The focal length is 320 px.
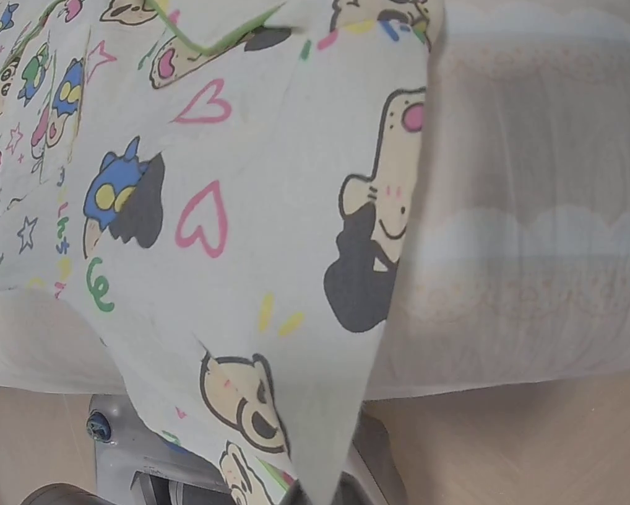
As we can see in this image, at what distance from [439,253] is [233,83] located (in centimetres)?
8.6

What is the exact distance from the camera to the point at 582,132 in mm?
83

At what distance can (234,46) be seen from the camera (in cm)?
10.4

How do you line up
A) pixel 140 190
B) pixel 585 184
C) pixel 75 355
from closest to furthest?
pixel 585 184
pixel 140 190
pixel 75 355

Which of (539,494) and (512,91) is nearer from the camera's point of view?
(512,91)

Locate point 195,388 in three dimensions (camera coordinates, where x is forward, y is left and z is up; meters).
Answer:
(0.102, 0.042, -0.047)

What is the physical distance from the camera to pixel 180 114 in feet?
0.353

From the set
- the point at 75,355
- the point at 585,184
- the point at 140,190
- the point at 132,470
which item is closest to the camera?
the point at 585,184

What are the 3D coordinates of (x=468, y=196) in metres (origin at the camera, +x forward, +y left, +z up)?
(0.093, -0.046, 0.018)

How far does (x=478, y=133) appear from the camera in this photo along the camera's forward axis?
0.304 ft

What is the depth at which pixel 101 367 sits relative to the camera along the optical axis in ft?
0.492

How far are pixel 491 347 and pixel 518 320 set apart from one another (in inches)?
0.51

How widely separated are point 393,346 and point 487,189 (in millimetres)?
59

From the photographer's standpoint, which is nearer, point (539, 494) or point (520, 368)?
point (520, 368)

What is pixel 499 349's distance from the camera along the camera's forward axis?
0.095m

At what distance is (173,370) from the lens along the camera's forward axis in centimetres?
10.6

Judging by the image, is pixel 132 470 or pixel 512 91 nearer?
pixel 512 91

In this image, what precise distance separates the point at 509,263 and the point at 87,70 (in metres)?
0.203

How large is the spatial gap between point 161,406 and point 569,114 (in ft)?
0.610

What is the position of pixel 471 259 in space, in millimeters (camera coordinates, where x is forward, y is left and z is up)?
(91, -47, -1)

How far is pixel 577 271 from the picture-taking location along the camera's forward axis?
0.082 m

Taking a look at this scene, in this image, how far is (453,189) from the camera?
94 millimetres

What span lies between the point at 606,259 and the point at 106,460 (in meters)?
0.573
